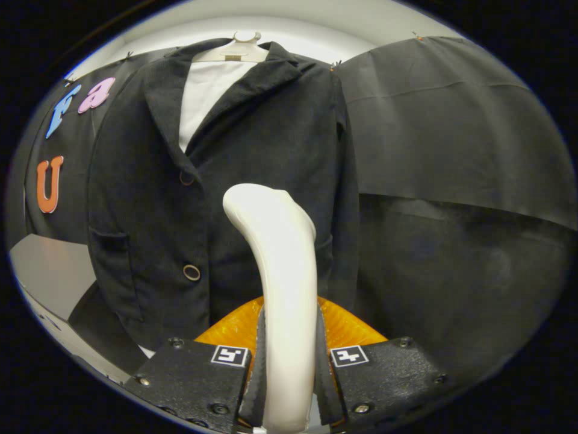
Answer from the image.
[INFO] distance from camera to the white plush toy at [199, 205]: Not visible
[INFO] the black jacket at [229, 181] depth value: 204 mm
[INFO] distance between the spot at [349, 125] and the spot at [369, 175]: 271 mm
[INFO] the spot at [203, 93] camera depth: 186 mm
